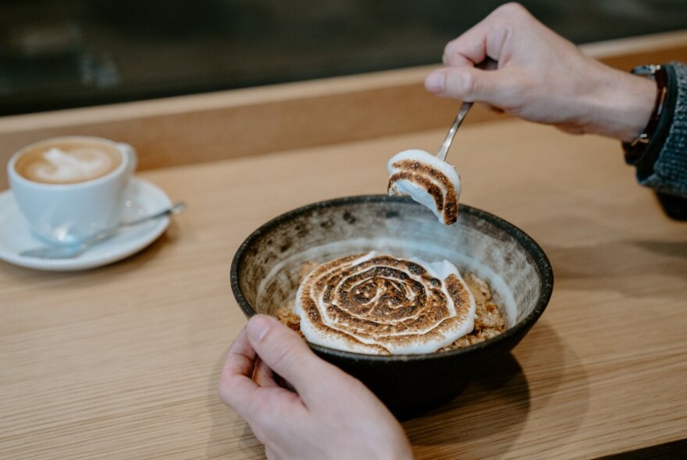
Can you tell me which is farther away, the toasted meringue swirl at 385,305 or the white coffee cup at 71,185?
The white coffee cup
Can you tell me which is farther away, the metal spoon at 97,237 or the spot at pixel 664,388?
The metal spoon at 97,237
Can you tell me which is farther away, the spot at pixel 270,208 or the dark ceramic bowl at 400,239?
The spot at pixel 270,208
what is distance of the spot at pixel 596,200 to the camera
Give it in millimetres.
835 mm
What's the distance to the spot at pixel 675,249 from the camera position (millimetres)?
764 mm
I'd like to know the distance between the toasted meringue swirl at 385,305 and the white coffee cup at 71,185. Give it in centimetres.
26.0 cm
